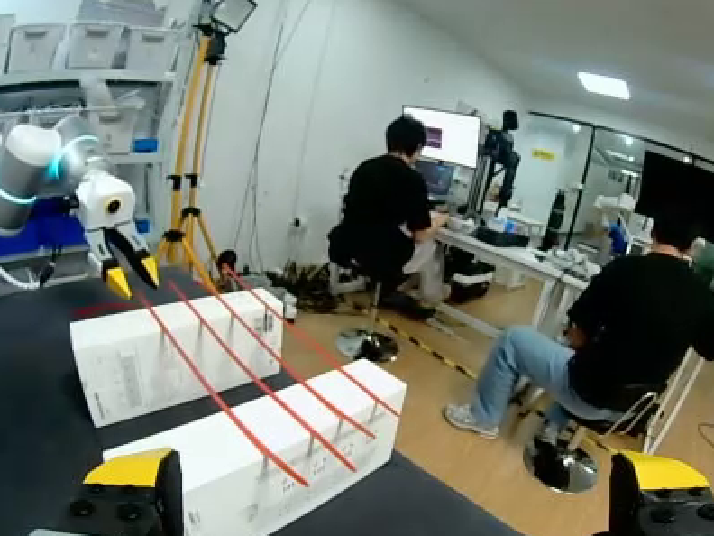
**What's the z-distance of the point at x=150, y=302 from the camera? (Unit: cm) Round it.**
66 centimetres

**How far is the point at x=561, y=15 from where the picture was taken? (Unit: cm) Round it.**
229 centimetres

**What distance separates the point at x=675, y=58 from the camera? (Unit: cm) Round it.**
200 centimetres

